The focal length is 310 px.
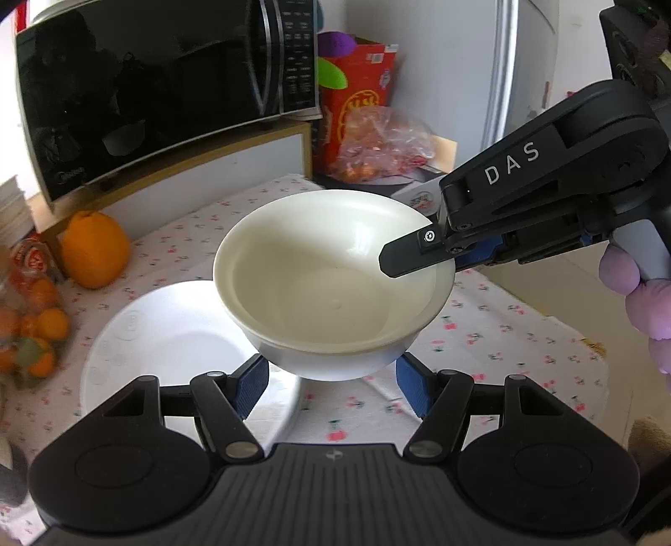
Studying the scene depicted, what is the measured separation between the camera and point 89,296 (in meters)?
0.293

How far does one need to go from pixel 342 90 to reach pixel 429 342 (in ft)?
1.880

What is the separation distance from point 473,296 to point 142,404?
0.305m

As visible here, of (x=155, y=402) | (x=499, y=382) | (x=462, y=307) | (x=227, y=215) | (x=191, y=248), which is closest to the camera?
(x=155, y=402)

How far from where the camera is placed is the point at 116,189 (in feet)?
1.136

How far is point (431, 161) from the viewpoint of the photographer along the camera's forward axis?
2.540 feet

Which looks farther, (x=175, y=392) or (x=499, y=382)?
(x=499, y=382)

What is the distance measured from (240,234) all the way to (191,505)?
13.0cm

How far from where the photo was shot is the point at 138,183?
365 mm

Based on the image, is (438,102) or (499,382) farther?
(438,102)

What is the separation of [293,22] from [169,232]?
0.362 meters

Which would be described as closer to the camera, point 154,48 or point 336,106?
point 154,48

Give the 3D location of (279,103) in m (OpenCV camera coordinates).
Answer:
(-0.080, -0.274, 0.410)

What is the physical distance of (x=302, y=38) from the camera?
36.3cm

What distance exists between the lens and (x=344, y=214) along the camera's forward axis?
17.7 centimetres

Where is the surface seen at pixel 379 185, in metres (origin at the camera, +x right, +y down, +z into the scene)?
(0.104, -0.221, 0.662)

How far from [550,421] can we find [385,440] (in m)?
0.157

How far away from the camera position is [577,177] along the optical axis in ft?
0.205

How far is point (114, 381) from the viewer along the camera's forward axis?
18.9cm

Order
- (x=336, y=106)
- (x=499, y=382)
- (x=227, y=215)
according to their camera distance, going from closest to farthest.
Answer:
(x=499, y=382) → (x=227, y=215) → (x=336, y=106)

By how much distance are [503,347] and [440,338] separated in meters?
0.064

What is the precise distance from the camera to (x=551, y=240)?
125mm

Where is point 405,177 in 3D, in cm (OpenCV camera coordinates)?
(17.3, -25.7, 69.6)
